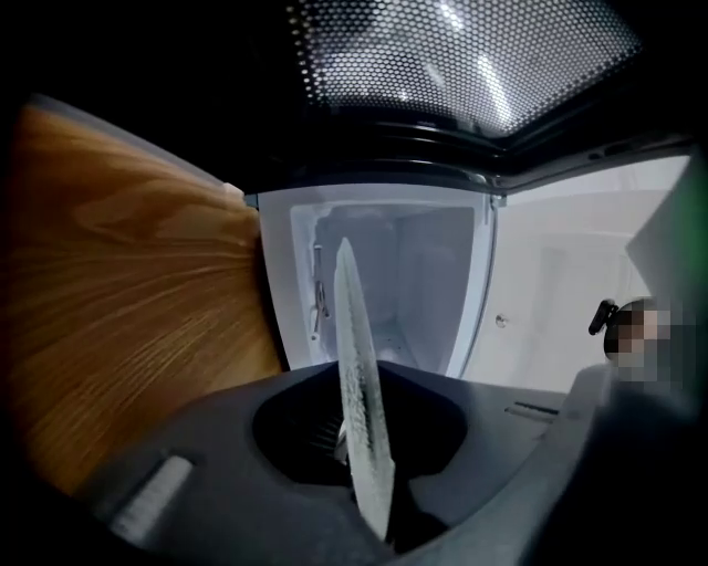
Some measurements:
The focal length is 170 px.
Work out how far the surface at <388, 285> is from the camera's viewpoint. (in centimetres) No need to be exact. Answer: 42 cm
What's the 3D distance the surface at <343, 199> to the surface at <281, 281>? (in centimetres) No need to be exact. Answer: 9 cm
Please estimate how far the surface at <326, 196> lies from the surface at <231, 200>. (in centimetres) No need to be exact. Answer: 8 cm
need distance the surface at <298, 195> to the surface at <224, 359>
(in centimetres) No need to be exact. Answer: 15 cm
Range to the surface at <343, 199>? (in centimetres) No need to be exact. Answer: 13 cm
